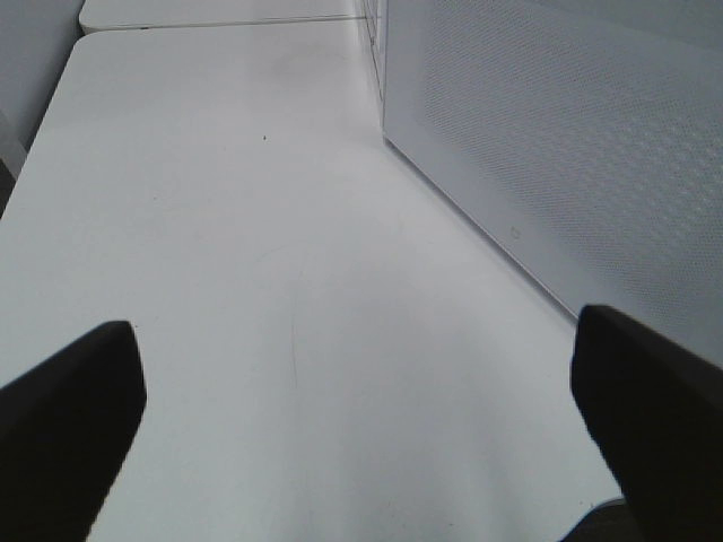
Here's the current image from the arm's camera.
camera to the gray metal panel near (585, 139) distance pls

32.4 cm

